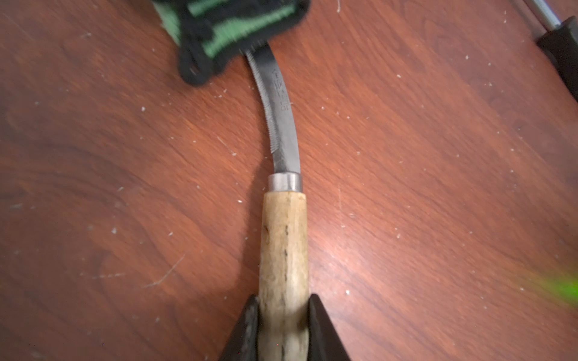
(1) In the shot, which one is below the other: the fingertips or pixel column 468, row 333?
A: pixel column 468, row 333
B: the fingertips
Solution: A: pixel column 468, row 333
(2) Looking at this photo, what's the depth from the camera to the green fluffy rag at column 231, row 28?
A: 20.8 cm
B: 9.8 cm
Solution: B: 9.8 cm
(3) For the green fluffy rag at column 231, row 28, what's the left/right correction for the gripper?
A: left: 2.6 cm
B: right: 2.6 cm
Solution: A: left: 2.6 cm
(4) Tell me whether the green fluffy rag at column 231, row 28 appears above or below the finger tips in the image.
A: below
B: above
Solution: B: above
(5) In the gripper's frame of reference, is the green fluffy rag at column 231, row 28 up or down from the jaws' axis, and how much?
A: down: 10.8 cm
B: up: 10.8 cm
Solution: B: up: 10.8 cm
